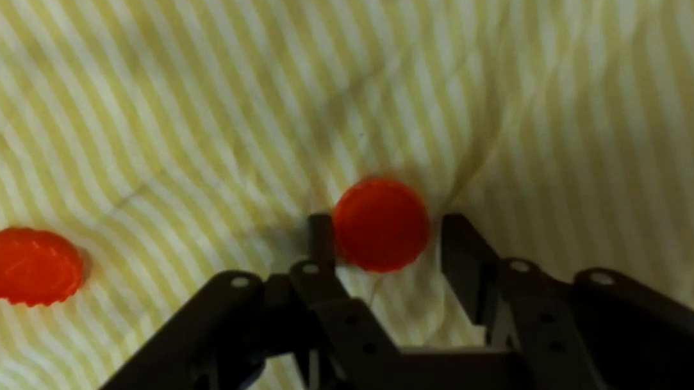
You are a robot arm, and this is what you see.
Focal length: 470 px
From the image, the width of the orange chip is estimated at 0.032 meters.
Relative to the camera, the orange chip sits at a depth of 0.150 meters.
